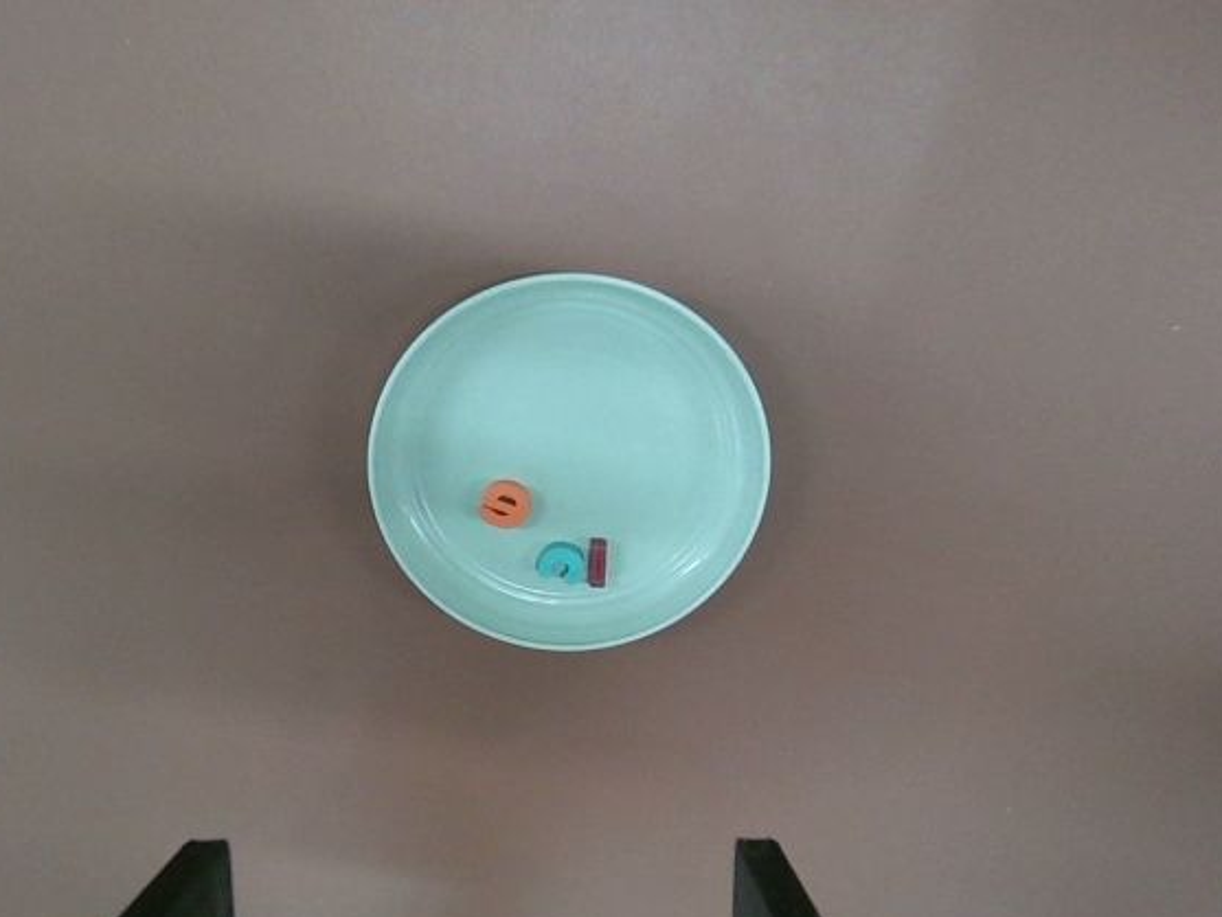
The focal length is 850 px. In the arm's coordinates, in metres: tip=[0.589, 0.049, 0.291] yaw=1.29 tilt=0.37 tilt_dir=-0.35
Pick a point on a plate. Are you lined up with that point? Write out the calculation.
Plate: at (584, 389)
Spot straight below the gripper: (530, 402)
Gap right in the picture ≈ 0.027 m
Gap up in the picture ≈ 0.007 m
Picture right, in the arm's axes = (cos(yaw), sin(yaw)) = (cos(1.29), sin(1.29)) = (0.277, 0.961)
Picture up, in the arm's axes = (-sin(yaw), cos(yaw)) = (-0.961, 0.277)
Move = gap right × picture right + gap up × picture up = 0.027 × (0.277, 0.961) + 0.007 × (-0.961, 0.277) = (0.001, 0.028) m
Goal = tip + move = (0.589, 0.049) + (0.001, 0.028) = (0.590, 0.077) m
Length of the move = √(0.001² + 0.028²) = 0.028 m
Lined up (within 0.02 m)? 0.028 ≥ 0.02, so no
